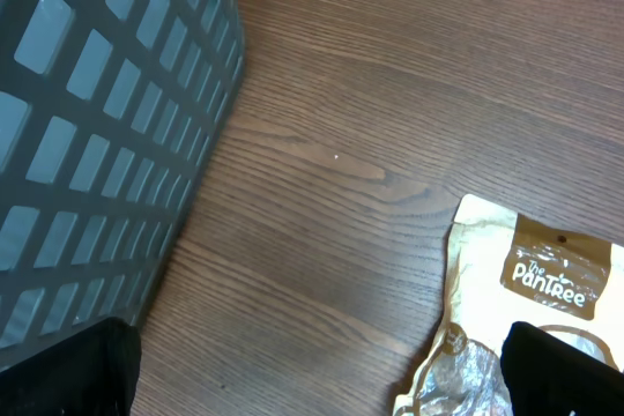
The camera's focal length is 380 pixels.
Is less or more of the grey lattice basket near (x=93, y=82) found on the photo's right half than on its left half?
less
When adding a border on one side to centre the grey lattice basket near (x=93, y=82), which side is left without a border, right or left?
right
